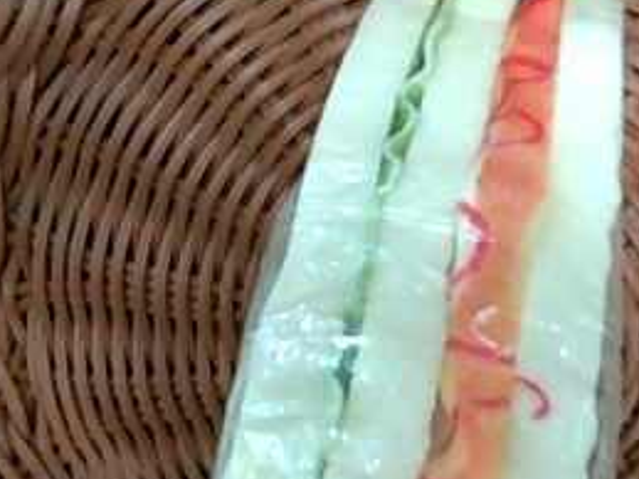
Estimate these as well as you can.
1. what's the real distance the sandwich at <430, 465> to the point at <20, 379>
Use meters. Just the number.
0.134
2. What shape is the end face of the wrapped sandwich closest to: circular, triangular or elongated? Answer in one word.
Elongated
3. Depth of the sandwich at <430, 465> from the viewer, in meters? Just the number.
0.126
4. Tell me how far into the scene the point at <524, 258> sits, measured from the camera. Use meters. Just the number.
0.142
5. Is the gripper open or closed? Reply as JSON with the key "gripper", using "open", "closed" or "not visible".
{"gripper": "not visible"}
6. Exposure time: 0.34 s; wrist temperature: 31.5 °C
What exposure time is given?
The exposure time given is 0.34 s.
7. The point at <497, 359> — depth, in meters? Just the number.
0.134
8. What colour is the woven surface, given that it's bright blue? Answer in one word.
Brown
